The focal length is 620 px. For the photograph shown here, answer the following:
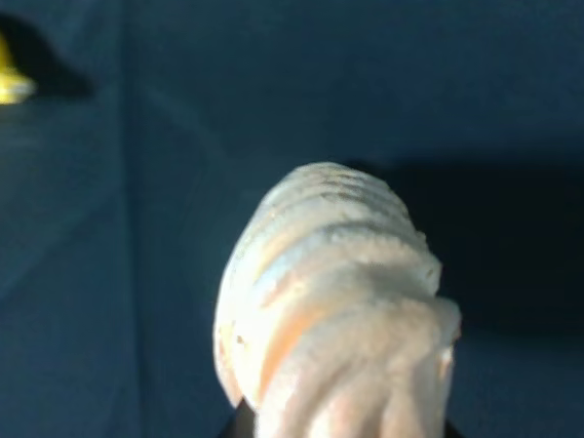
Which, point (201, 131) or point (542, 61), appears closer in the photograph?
point (542, 61)

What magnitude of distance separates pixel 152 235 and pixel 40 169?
0.057 m

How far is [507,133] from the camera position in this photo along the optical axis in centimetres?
18.5

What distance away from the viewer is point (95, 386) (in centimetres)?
32.2

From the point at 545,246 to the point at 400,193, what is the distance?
4.8cm

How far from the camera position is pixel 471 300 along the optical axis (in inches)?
8.42

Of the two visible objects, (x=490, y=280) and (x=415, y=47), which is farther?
(x=490, y=280)

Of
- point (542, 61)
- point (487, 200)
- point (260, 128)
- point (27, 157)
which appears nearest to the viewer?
point (542, 61)

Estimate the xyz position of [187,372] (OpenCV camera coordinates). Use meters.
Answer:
(-0.048, 0.071, 0.290)

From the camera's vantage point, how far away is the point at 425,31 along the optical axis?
0.182m

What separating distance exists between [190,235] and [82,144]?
0.056 meters

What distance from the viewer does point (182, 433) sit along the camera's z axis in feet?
1.016

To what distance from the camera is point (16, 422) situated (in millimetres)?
364

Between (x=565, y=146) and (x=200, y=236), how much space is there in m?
0.138

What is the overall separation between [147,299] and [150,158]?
0.228ft

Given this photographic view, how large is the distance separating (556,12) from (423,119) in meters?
0.046

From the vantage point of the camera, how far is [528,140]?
183 millimetres

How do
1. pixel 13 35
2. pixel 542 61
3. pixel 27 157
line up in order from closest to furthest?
1. pixel 542 61
2. pixel 13 35
3. pixel 27 157

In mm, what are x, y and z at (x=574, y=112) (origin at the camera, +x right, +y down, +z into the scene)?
(79, -30, 175)

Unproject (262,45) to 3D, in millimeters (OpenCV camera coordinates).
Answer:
(-10, -57, 205)

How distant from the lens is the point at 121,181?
254 mm

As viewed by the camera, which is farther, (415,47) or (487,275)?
(487,275)

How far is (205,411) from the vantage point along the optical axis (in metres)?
0.297
